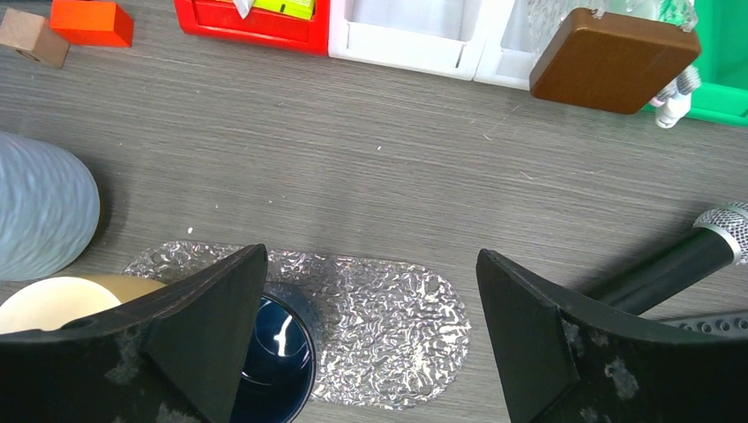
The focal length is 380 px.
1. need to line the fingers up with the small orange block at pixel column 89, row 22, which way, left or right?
left
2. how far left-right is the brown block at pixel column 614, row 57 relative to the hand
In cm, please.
14.6 cm right
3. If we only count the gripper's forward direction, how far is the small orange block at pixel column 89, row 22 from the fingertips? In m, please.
0.231 m
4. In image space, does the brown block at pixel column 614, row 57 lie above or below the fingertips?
above
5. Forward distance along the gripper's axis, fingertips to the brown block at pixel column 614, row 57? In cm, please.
13.5 cm
